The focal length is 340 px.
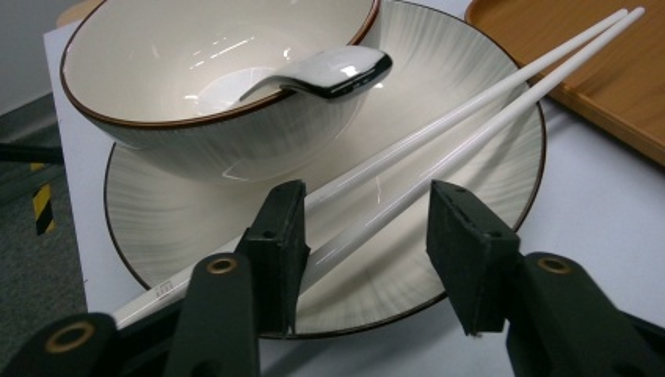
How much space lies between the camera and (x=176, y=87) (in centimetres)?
14.9

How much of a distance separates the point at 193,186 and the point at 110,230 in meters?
0.04

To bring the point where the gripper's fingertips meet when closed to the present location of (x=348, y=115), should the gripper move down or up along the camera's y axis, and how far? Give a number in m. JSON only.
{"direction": "up", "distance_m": 0.033}

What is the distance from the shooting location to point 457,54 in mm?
166

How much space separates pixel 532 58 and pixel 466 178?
9.3 cm

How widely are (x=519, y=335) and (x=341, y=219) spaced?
84 millimetres

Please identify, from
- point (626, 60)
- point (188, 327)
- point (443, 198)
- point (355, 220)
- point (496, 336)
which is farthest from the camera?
point (626, 60)

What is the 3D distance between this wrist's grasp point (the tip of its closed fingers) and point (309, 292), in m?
0.04

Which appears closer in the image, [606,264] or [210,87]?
[606,264]

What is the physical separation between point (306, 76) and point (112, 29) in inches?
4.45

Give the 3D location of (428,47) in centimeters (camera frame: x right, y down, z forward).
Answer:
(5.0, -7.3, 17.5)

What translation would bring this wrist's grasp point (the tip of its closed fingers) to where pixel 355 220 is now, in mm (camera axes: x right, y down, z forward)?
(0, 6, 28)

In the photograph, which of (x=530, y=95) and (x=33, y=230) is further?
(x=33, y=230)

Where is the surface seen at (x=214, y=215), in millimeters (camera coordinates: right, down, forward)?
(-53, 12, 151)

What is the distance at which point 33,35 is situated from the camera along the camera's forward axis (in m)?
1.03

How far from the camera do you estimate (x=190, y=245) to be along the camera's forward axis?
0.458ft

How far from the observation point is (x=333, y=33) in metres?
0.15

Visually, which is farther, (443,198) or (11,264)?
(11,264)

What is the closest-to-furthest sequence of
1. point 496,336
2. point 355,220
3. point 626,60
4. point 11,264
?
point 496,336
point 355,220
point 626,60
point 11,264

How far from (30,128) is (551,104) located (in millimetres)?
1657

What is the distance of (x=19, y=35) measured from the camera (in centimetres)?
101.7

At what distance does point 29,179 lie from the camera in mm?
1116

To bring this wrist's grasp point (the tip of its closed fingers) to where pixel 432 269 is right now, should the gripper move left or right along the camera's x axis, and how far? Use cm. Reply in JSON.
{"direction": "right", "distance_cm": 2.4}

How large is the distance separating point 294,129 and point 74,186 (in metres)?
0.15

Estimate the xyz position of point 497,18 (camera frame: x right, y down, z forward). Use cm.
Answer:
(10.0, -10.3, 20.5)

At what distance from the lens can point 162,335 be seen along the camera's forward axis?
6.2cm

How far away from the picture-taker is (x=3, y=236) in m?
1.00
